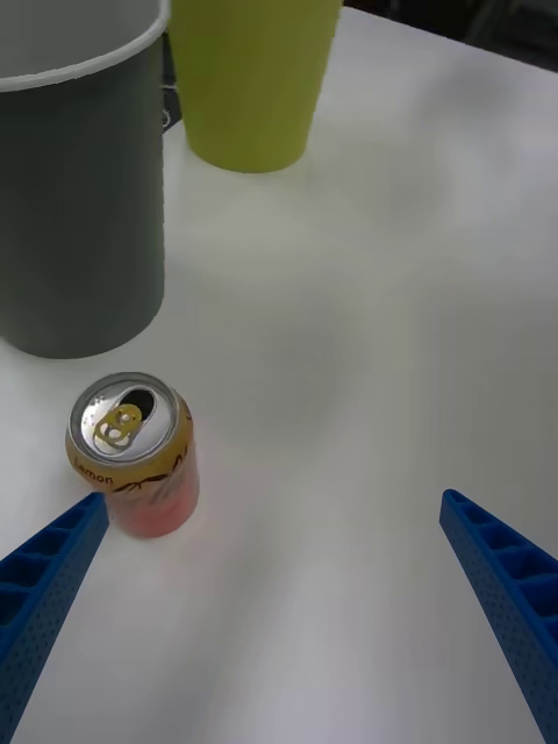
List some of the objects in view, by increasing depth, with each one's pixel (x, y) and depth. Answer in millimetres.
- small soda can: [129, 435]; 227 mm
- dark gray cup: [81, 245]; 294 mm
- yellow-green cup: [250, 73]; 455 mm

